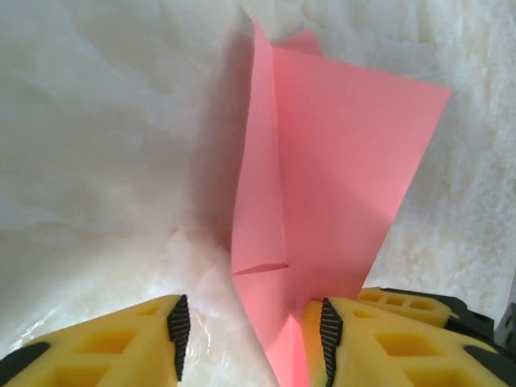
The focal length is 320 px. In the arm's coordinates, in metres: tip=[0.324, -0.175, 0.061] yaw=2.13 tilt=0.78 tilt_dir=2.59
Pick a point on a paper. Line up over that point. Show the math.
Paper: at (339, 133)
Where the gripper would land: (178, 268)
Offset right in the picture ≈ 0.053 m
Offset up in the picture ≈ 0.054 m
Picture right, in the arm's axes = (cos(yaw), sin(yaw)) = (cos(2.13), sin(2.13)) = (-0.531, 0.848)
Picture up, in the arm's axes = (-sin(yaw), cos(yaw)) = (-0.848, -0.531)
Move = offset right * picture right + offset up * picture up = 0.053 * (-0.531, 0.848) + 0.054 * (-0.848, -0.531) = (-0.074, 0.016) m
New position = tip + move = (0.324, -0.175) + (-0.074, 0.016) = (0.250, -0.159) m
Length of the move = sqrt((-0.074)^2 + 0.016^2) = 0.076 m
Lined up before moving (within 0.02 m)? 0.076 >= 0.02, so no
